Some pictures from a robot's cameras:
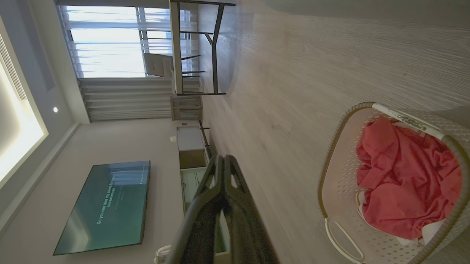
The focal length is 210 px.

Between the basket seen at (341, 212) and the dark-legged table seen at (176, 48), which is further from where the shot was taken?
Probably the dark-legged table.
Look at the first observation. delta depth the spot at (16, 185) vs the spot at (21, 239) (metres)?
I'd say 0.44 m.
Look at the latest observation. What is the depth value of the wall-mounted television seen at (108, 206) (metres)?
2.35 m.
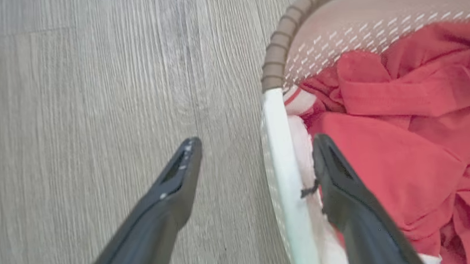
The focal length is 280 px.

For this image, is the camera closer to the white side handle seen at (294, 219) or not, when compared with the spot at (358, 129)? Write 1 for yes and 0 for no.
1
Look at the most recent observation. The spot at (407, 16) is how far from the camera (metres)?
I'd estimate 0.19 m.
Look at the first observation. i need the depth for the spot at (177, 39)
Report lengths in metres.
The spot at (177, 39) sits about 1.57 m away.
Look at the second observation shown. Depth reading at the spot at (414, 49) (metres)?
Close to 0.22 m.
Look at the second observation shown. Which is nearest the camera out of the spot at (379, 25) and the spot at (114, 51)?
The spot at (379, 25) is closer to the camera.
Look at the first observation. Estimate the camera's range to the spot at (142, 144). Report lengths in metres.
The depth is 3.54 m.
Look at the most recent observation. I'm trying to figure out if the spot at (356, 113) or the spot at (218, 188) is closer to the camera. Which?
Going with the spot at (356, 113).
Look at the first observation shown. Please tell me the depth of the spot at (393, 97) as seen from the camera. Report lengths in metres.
Approximately 0.47 m.
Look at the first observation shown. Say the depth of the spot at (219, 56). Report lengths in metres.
About 2.17 m.
